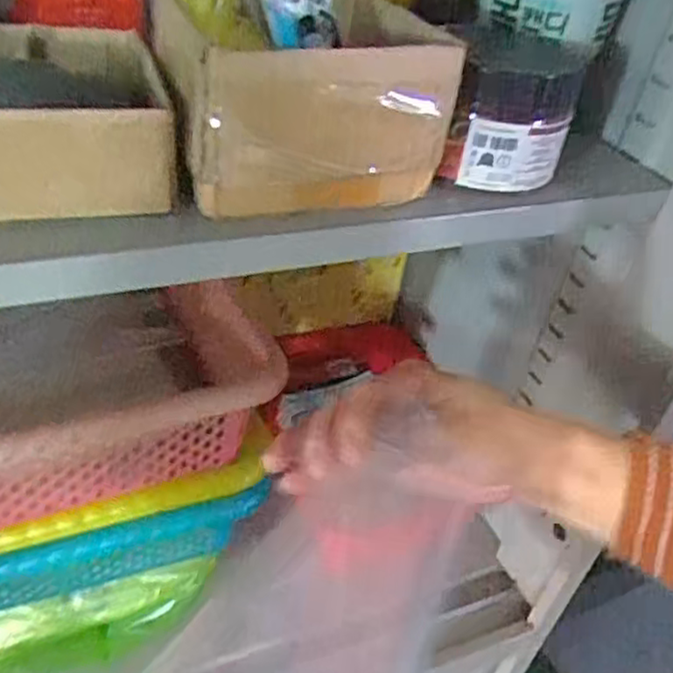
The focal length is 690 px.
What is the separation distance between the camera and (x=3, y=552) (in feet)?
1.337

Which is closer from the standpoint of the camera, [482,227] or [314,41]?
[314,41]

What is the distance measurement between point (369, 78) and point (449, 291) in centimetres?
34.4

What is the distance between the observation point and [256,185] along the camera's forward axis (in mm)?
322

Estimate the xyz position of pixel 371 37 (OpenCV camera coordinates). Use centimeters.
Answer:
(2.0, -17.4, 40.5)

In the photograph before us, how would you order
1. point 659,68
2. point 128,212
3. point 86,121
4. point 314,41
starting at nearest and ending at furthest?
point 86,121 < point 128,212 < point 314,41 < point 659,68

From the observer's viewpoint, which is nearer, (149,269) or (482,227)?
(149,269)

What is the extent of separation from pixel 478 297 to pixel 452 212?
0.268 metres

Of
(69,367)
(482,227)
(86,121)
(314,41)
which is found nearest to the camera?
(86,121)

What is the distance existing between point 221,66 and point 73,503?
10.72 inches

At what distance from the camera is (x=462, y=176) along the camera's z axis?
0.389 meters

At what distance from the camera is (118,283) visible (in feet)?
1.030

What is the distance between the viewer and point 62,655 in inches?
20.80

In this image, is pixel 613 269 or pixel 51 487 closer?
pixel 51 487

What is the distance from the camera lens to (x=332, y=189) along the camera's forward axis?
0.340 m

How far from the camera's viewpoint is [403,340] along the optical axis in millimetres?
833

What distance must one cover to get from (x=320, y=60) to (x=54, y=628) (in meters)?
0.453

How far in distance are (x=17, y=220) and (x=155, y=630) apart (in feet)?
1.220

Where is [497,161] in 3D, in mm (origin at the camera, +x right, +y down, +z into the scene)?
(88, -95, 381)

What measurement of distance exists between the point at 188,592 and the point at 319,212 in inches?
13.66

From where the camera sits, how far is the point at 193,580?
1.785ft

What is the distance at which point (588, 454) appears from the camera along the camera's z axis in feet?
1.123

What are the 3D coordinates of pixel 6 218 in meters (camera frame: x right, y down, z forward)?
(-0.146, -0.052, 0.304)
